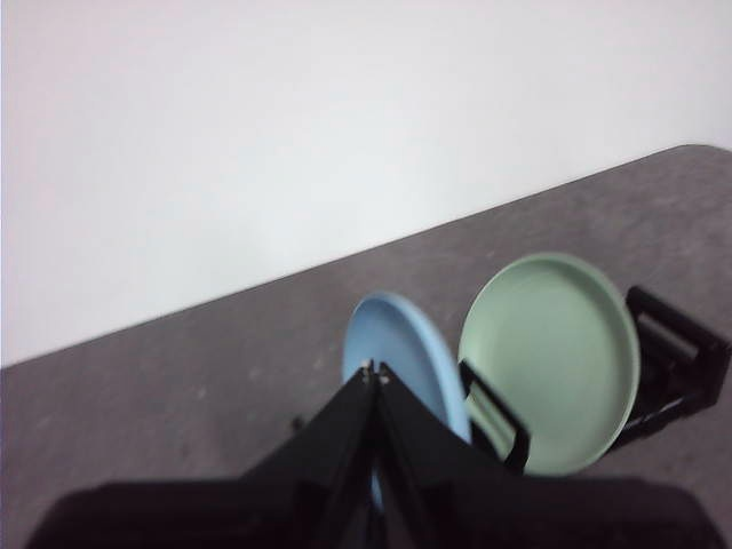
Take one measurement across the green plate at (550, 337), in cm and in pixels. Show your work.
Actual span ≈ 19.8 cm
Edge pixels: (506, 268), (609, 445)
Apparent span = √((609 − 506)² + (445 − 268)²) = 205 px
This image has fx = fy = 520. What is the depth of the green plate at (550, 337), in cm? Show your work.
Distance = focal length × actual span ÷ apparent span = 520 × 19.8 ÷ 205 = 50.2 cm
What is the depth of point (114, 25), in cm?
59.9
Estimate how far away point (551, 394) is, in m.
0.496
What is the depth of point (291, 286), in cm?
80.7
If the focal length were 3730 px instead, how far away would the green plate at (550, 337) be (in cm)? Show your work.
Distance = focal length × actual span ÷ apparent span = 3730 × 19.8 ÷ 205 = 360.3 cm
